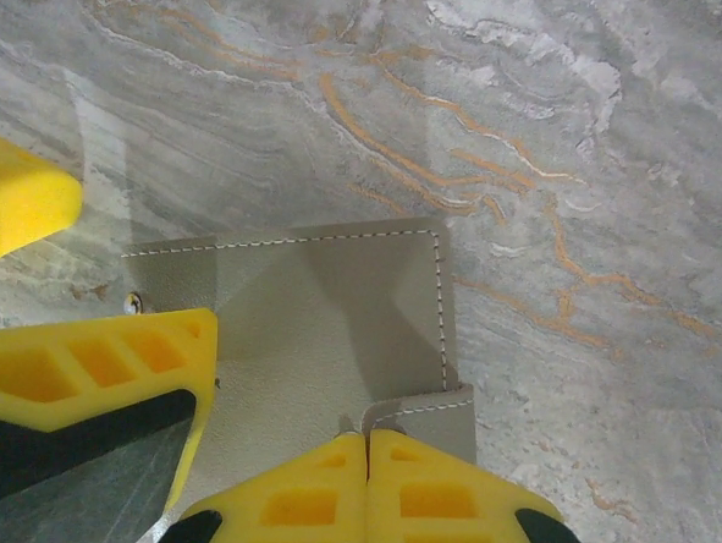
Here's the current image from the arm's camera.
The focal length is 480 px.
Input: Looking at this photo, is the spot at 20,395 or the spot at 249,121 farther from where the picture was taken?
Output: the spot at 249,121
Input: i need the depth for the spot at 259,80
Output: approx. 12.9 cm
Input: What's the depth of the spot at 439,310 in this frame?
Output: approx. 10.7 cm
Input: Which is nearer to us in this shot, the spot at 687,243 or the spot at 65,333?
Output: the spot at 65,333
